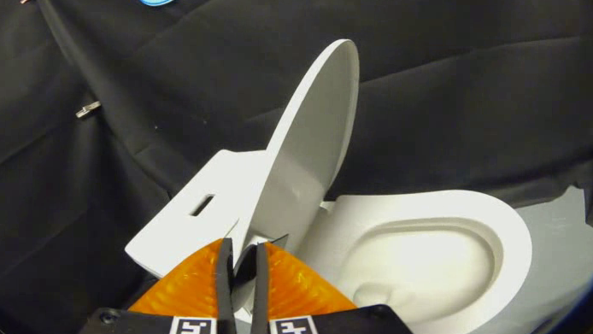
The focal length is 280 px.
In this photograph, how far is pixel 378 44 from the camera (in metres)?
0.58

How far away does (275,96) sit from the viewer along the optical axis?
2.530 feet

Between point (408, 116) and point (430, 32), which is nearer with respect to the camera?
point (430, 32)

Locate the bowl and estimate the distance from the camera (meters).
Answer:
(417, 262), 0.508 meters

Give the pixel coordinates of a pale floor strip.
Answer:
[562, 241]

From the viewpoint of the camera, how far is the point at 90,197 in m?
0.92

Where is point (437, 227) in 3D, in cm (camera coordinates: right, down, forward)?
(27.8, 14.2, 49.1)

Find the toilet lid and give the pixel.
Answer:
(310,143)

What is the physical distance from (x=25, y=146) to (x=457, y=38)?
4.702 feet

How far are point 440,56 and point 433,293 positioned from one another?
58.1 cm

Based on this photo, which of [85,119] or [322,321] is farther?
[85,119]

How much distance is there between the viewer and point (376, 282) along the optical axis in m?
0.53

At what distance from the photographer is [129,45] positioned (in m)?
0.77

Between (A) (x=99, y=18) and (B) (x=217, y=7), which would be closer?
(B) (x=217, y=7)

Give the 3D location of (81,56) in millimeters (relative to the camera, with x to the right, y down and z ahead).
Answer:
(-866, -499, 808)

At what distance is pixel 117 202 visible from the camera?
102.9 centimetres

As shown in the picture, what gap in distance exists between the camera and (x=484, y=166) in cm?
71.7

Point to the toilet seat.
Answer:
[502,224]

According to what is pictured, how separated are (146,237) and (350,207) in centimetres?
42.6

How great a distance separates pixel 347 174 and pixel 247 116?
1.270ft

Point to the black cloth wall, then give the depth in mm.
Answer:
(460, 27), 478 mm

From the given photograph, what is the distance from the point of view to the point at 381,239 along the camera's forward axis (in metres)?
0.55
